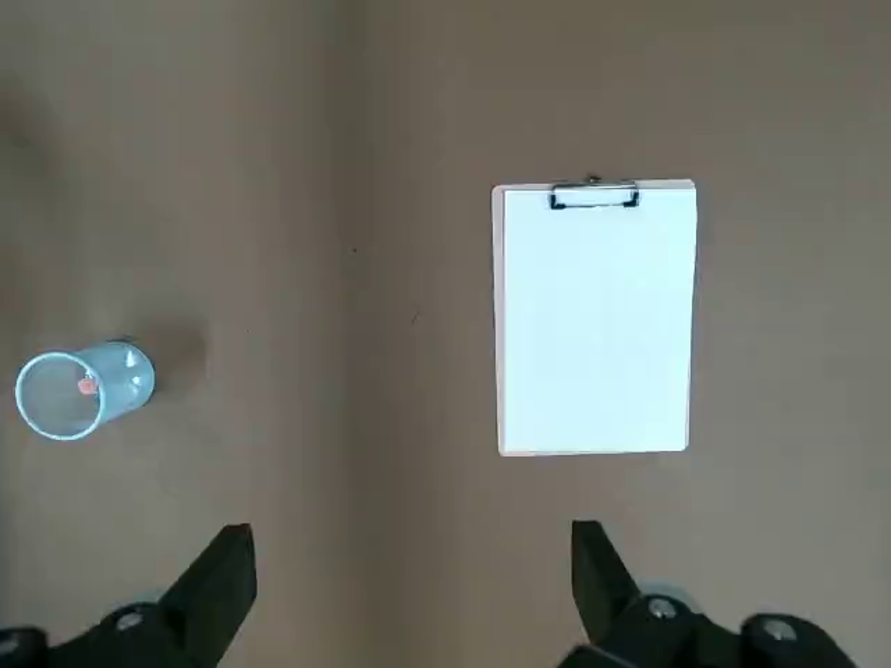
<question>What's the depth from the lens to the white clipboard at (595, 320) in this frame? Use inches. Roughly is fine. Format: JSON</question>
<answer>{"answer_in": 24}</answer>
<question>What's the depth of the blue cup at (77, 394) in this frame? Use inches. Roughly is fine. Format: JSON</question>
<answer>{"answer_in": 23}</answer>
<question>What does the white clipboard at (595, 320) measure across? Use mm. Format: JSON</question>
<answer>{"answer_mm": 223}</answer>
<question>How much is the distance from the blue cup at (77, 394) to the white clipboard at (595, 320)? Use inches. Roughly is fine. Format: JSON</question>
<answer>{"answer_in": 23}</answer>
